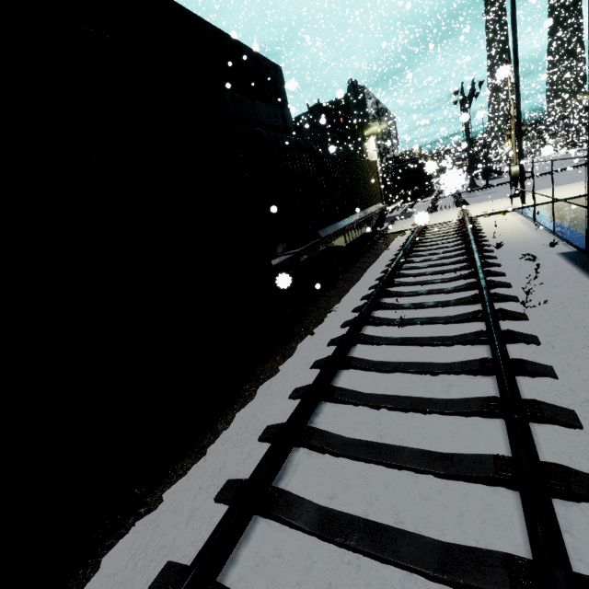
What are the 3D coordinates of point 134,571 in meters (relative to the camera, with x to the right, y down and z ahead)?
(-1.34, 2.33, 2.48)

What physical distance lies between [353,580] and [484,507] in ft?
3.58

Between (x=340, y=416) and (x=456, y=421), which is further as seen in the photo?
(x=340, y=416)

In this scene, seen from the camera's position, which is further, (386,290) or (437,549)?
(386,290)

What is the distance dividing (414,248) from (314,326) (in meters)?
6.66

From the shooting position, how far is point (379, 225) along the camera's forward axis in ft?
55.5

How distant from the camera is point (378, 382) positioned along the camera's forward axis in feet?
13.0

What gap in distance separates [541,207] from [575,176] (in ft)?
46.6

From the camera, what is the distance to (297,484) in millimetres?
2771

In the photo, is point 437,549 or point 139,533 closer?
point 437,549

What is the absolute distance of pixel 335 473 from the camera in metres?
2.79

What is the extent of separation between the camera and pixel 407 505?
2348mm

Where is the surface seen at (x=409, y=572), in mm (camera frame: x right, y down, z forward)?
(756, 1836, 1942)

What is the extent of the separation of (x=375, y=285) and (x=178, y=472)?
605 centimetres

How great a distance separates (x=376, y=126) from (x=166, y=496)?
4097cm

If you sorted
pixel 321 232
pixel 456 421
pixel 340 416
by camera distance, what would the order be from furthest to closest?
pixel 321 232, pixel 340 416, pixel 456 421

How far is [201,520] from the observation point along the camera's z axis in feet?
8.87

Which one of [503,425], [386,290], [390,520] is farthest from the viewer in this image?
[386,290]

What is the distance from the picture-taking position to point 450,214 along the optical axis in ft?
57.1

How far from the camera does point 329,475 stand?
9.15 ft

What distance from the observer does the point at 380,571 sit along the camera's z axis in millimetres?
1995

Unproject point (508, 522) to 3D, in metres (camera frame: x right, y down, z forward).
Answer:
(1.50, 1.59, 2.06)

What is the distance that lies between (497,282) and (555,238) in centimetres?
441
